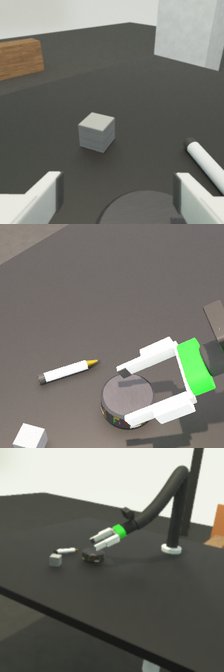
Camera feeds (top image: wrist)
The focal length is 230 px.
How far from the cube seen at <96, 132> is the marker seen at <212, 169>?

That's roughly 13.5 cm.

How far from point <190, 7> is point <178, 124>?

That's roughly 186.1 cm.

How far from point <188, 142> is point <222, 22>?

That's roughly 195.9 cm.

How far from point <32, 136> is point <67, 74>?

That's roughly 227.2 cm.

Distance of the marker seen at <212, 169> from the lens?

Depth: 24.1 cm.

